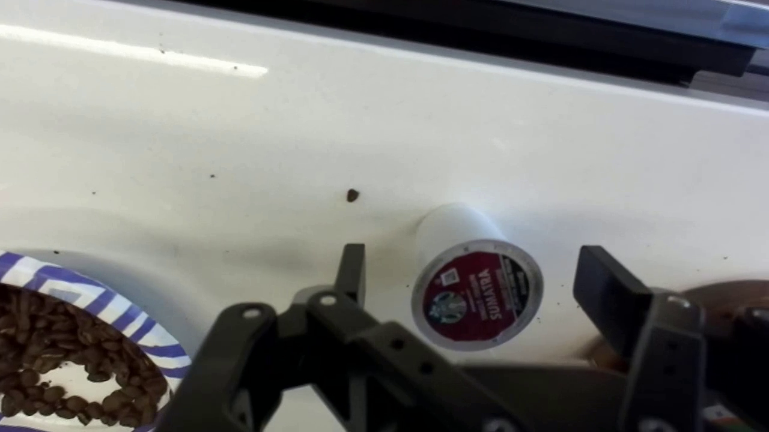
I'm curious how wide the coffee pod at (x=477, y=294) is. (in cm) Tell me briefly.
The coffee pod at (x=477, y=294) measures 4.6 centimetres across.

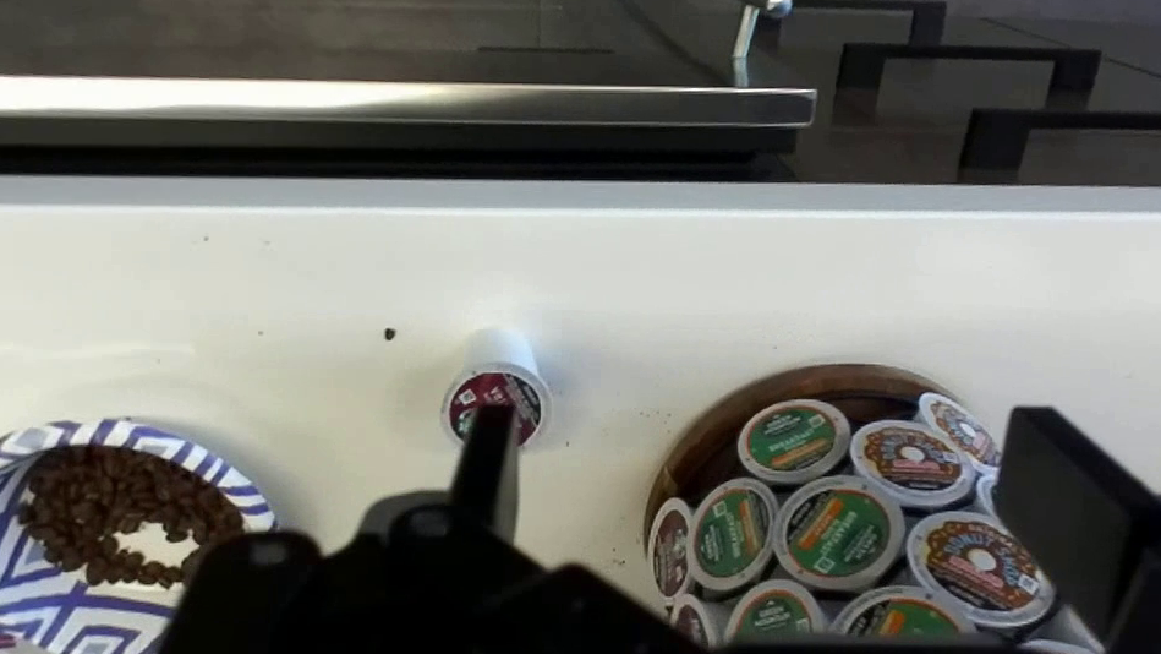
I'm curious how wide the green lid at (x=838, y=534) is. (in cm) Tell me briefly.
The green lid at (x=838, y=534) measures 4.9 centimetres across.

